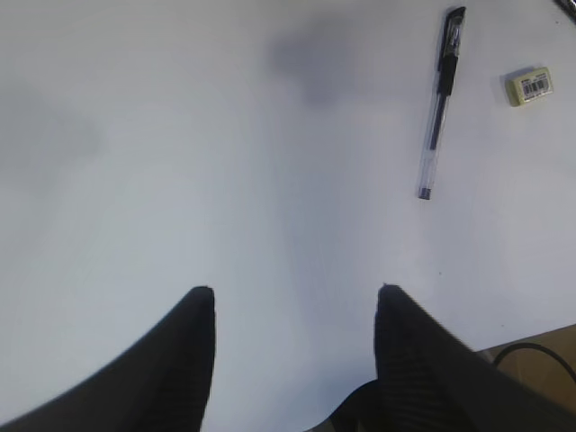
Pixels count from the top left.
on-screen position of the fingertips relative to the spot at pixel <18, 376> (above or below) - above
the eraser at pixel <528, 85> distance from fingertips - 32.8 cm
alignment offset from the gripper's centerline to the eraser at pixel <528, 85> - 18.8 cm to the right / 3.1 cm up
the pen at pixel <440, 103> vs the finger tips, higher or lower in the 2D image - higher
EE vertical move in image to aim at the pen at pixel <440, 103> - up
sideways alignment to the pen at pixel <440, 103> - 11.7 cm to the right
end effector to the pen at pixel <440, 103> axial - 25.7 cm
